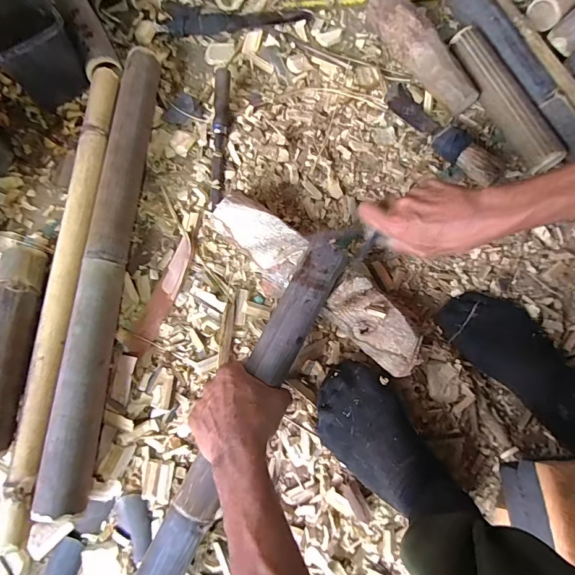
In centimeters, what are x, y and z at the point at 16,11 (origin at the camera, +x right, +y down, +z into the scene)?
(-39.5, -40.2, 53.6)

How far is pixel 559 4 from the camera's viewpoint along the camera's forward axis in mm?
663

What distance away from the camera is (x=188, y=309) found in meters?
0.546

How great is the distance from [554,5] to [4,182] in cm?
94.4

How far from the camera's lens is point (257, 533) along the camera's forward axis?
0.309 metres

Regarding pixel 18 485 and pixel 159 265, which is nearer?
pixel 18 485

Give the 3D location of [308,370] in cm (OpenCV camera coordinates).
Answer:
(2.8, 11.1, 52.0)

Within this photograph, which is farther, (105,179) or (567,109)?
(567,109)

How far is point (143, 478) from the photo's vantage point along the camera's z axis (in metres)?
0.477

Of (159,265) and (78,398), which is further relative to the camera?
(159,265)

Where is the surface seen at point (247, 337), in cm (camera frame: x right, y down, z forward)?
(-5.7, 7.0, 53.4)

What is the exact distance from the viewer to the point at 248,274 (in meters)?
0.565

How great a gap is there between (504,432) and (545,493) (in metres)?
0.108

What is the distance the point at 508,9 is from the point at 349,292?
0.575m

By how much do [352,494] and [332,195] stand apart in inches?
16.48

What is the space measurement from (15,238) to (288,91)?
1.582 ft

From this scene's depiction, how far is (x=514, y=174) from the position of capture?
24.70 inches

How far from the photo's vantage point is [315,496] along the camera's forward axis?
488mm

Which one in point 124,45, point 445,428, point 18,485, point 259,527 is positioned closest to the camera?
point 259,527

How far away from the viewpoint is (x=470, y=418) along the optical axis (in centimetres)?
52.4

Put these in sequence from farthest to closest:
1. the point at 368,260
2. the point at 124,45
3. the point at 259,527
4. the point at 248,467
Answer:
the point at 124,45 → the point at 368,260 → the point at 248,467 → the point at 259,527

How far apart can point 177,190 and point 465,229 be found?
40.9 centimetres

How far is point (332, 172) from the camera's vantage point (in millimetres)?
609
